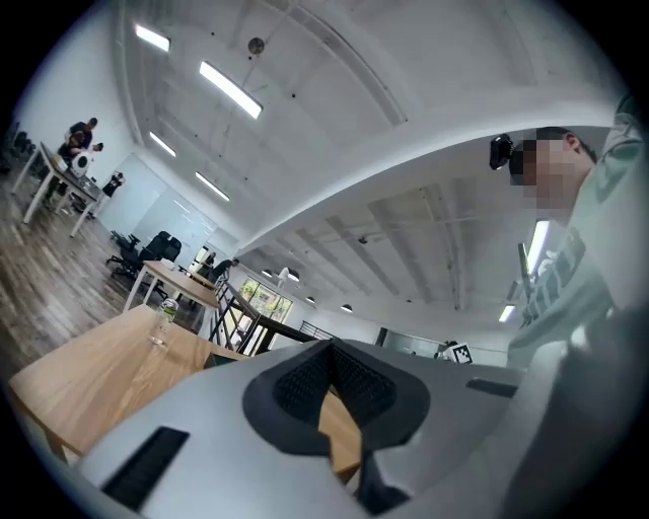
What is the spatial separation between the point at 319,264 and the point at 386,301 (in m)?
3.563

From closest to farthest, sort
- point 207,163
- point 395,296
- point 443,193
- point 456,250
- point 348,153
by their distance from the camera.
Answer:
point 443,193, point 348,153, point 456,250, point 207,163, point 395,296

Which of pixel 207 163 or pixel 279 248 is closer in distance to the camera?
pixel 207 163

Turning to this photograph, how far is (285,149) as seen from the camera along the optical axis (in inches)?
103.83

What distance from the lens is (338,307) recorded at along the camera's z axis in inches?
321.80

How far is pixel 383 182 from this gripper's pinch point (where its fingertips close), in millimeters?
1141

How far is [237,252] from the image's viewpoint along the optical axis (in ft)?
17.107

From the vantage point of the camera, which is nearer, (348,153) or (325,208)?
(325,208)

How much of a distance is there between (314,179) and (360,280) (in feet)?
15.915

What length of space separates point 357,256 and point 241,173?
4.522 meters

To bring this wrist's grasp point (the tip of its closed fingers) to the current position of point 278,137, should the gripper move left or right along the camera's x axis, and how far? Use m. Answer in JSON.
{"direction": "left", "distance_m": 0.945}

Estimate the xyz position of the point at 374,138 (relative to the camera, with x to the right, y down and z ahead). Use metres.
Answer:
(0.703, -1.809, 1.840)

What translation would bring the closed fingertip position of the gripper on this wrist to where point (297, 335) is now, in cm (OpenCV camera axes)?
(-25.7, 58.0, 112.0)

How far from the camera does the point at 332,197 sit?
132.4 centimetres

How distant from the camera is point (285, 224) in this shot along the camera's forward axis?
7.059 feet

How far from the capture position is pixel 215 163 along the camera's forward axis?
3.675 metres

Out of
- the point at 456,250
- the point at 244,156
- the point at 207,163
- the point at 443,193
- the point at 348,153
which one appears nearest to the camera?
the point at 443,193

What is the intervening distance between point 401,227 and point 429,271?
73.50 inches

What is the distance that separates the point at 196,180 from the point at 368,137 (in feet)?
17.644

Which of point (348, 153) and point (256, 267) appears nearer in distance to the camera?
point (348, 153)

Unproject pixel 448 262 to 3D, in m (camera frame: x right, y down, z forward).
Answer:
(2.704, 0.014, 2.881)

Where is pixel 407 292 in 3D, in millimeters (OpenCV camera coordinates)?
(3297, 1276, 5810)

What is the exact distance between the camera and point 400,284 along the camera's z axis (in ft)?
18.169

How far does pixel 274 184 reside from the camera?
147.22 inches

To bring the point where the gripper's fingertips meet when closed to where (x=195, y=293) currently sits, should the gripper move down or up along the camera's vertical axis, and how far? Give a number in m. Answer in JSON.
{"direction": "down", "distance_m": 0.313}

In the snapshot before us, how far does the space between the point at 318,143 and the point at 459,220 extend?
2.674 metres

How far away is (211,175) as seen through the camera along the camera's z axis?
13.634ft
